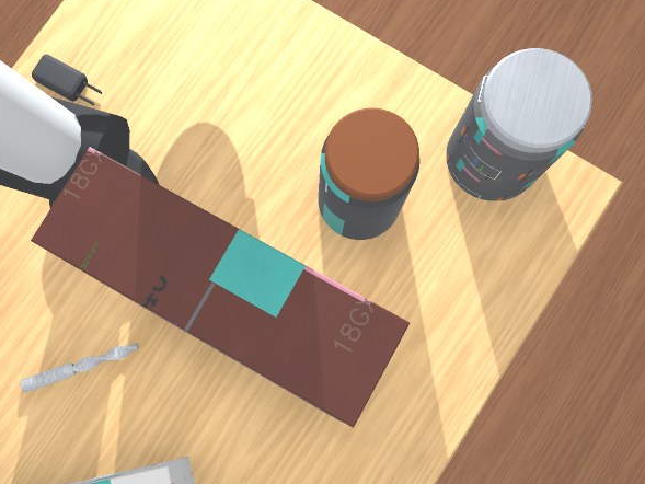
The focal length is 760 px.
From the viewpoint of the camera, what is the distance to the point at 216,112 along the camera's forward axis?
0.686m

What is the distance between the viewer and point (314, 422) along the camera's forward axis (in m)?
0.632

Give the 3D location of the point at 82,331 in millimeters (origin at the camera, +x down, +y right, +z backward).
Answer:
(77, -207, -643)

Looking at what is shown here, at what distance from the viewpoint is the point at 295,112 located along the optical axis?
688mm

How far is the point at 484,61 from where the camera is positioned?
1.726 meters

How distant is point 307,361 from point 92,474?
1.109 feet

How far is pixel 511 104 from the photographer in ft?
1.790

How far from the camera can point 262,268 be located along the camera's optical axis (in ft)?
1.240

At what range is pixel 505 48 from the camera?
5.686ft

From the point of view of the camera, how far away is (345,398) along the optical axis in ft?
1.200

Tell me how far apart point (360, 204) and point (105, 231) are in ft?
0.721

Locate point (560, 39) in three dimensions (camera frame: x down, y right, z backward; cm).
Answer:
(-44.5, 52.1, -174.0)

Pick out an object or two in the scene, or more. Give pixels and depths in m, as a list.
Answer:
- jar [367, 172]: 0.536 m
- box [222, 286]: 0.376 m
